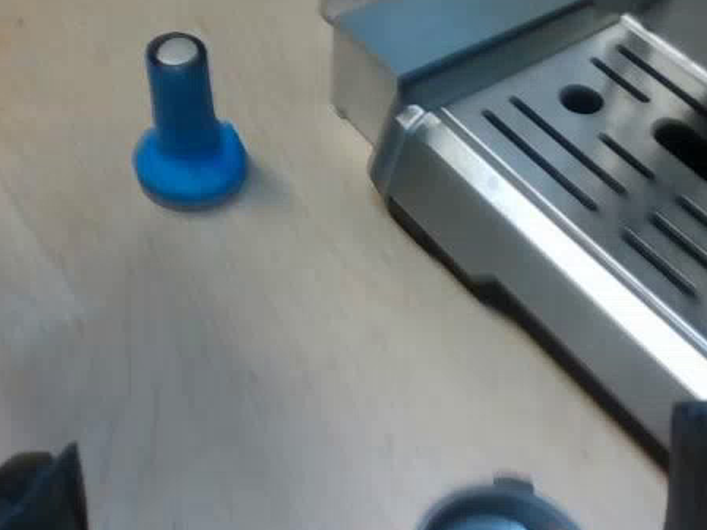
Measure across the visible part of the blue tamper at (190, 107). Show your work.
Physical size ≈ 7.5 cm
Edge pixels: (190, 35), (190, 208)
Apparent size = 208 - 35 = 173 px
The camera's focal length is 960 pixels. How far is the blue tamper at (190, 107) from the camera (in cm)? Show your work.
Depth = focal length * physical size / apparent size = 960 * 7.5 / 173 = 41.6 cm
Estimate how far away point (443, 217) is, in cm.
39.9
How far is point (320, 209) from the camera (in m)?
0.441
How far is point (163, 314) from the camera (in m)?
0.399
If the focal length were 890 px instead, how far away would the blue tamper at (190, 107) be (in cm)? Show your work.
Depth = focal length * physical size / apparent size = 890 * 7.5 / 173 = 38.6 cm
